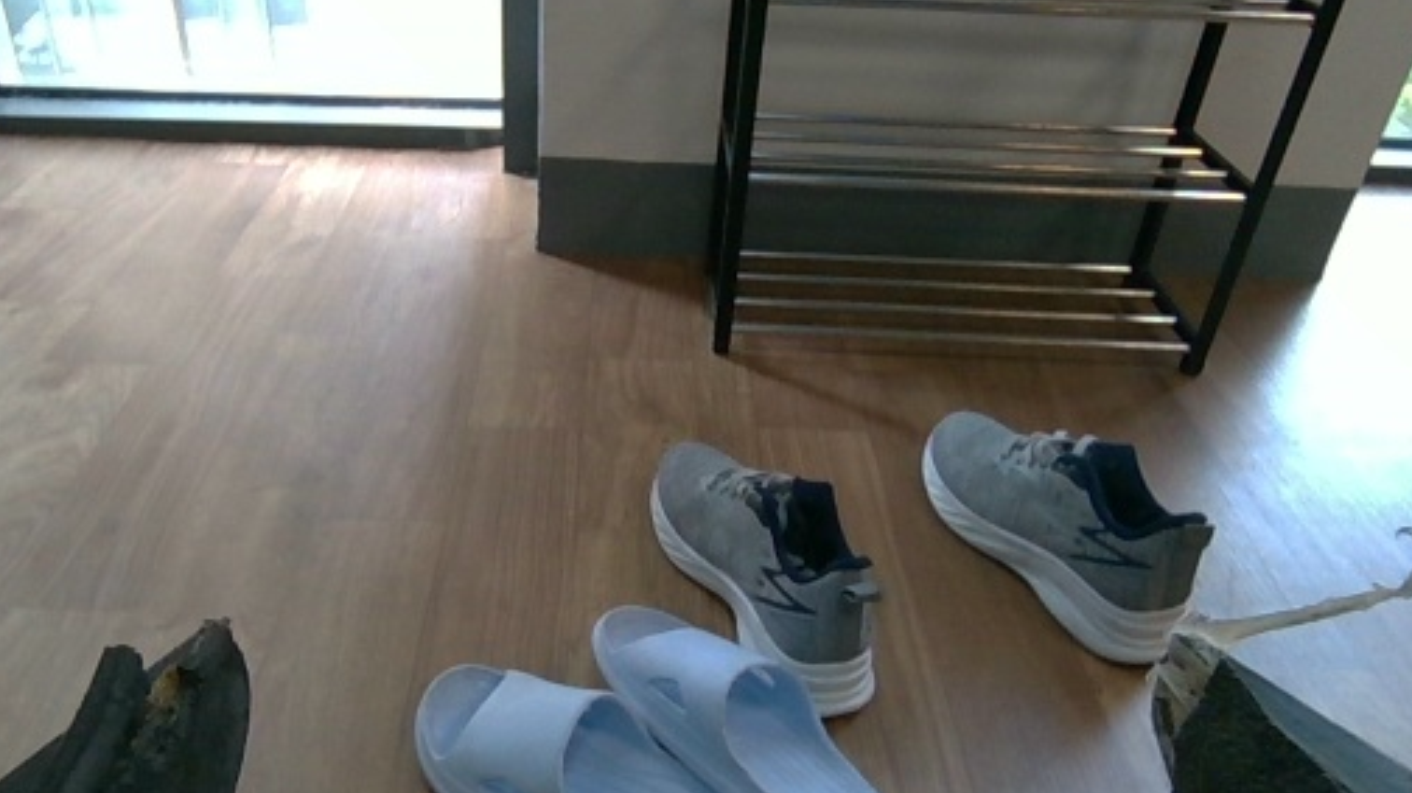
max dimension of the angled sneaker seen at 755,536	0.22 meters.
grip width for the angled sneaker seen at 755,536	0.10 meters.
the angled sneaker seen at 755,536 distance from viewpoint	0.78 meters.
